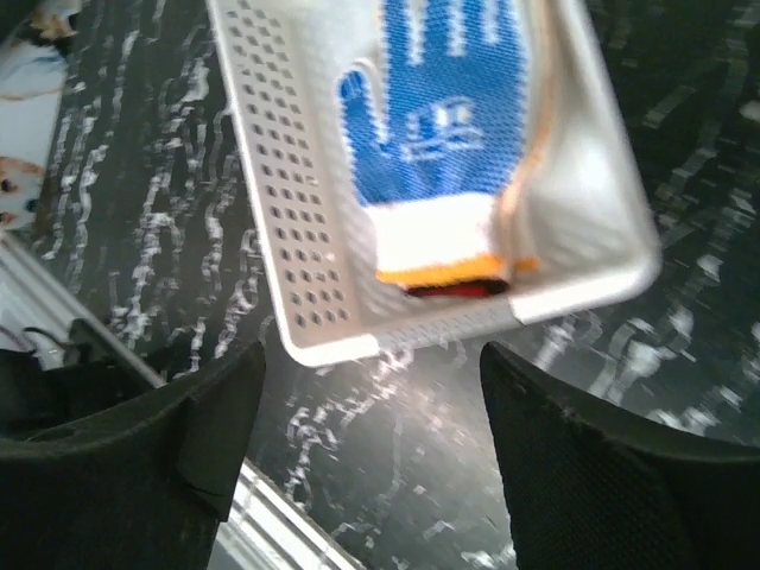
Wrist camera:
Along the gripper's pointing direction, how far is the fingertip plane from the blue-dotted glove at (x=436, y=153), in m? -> About 0.156 m
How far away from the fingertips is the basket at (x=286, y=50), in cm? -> About 31.5 cm
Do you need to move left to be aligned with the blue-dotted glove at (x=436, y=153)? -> Nope
